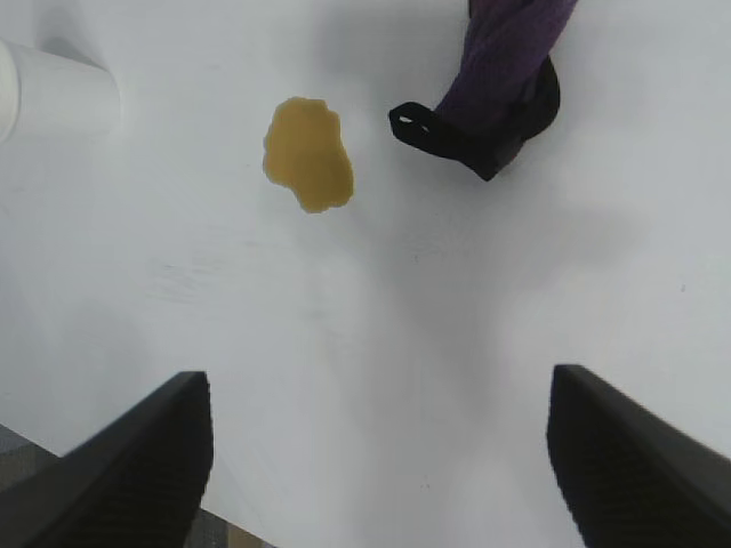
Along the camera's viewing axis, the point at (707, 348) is 258 mm out.
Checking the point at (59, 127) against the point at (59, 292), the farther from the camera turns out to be the point at (59, 292).
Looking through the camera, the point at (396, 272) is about 333 mm away.
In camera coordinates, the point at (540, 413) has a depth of 296 mm.
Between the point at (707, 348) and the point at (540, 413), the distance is 82 mm.
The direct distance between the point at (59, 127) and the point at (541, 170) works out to 318 mm.
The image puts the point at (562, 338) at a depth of 289 mm.
